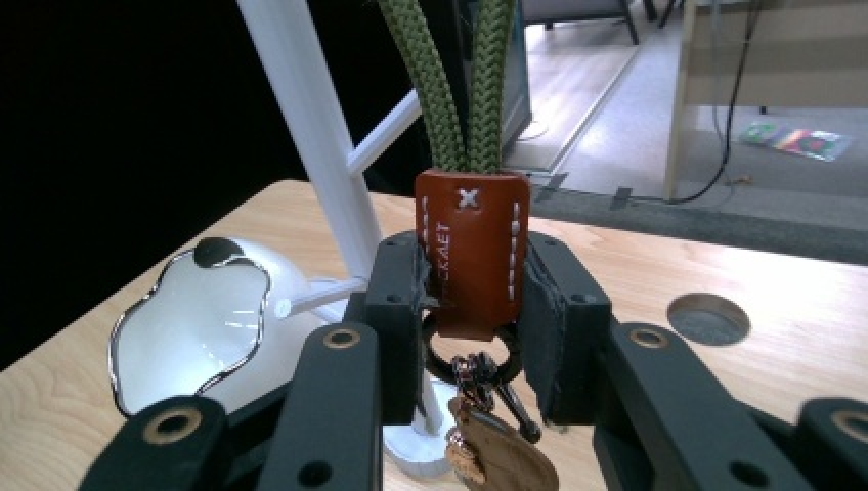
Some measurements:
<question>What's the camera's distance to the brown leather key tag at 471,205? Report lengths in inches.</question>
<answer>3.3 inches</answer>
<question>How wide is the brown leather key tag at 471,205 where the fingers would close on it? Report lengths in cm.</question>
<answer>1.9 centimetres</answer>
